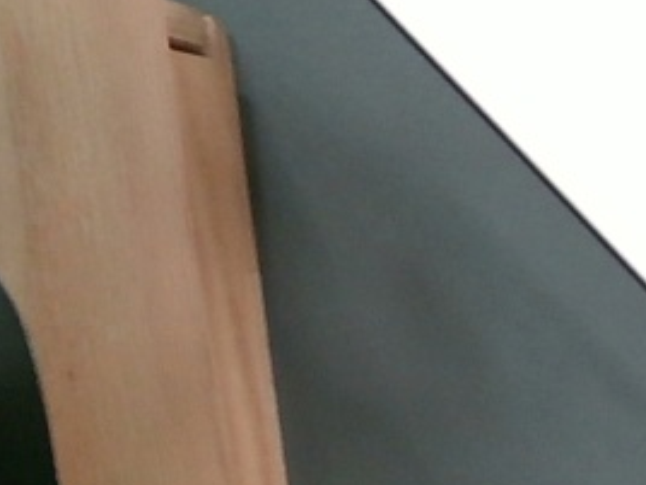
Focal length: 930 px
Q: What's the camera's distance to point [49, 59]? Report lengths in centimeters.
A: approximately 21.4 centimeters
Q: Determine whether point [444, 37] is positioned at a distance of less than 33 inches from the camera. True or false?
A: true
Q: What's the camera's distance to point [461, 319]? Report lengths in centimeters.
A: approximately 37.0 centimeters
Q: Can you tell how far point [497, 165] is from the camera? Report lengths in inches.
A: approximately 14.2 inches
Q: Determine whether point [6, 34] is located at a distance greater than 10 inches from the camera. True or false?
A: false
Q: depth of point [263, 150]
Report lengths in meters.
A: approximately 0.402 meters
